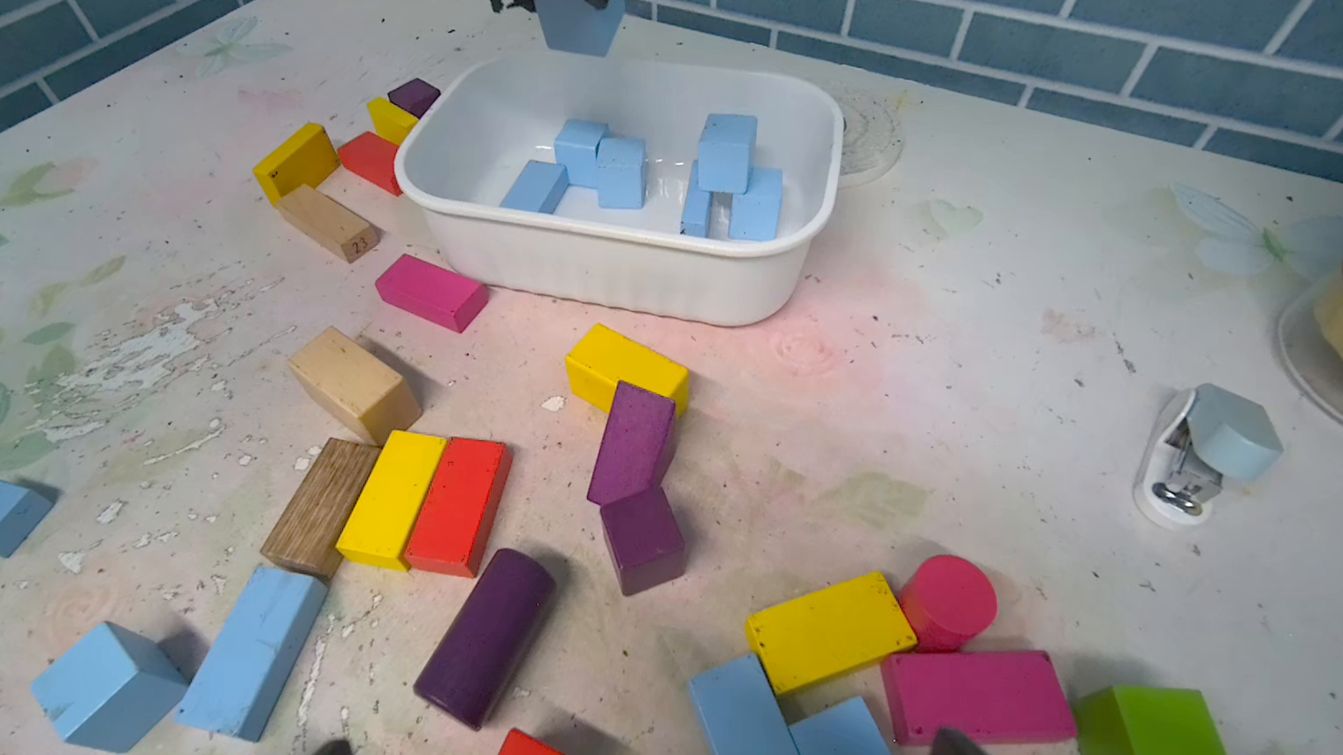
Sweeping across the picture rightward, which of the yellow block seen at x=841, y=628 or the blue block seen at x=227, y=705 gets touched last?
[a] the blue block
[b] the yellow block
-> [b] the yellow block
In a top-bottom mirrored copy of this photo, which side shows the blue block seen at x=227, y=705, right or left?
[a] right
[b] left
-> [b] left
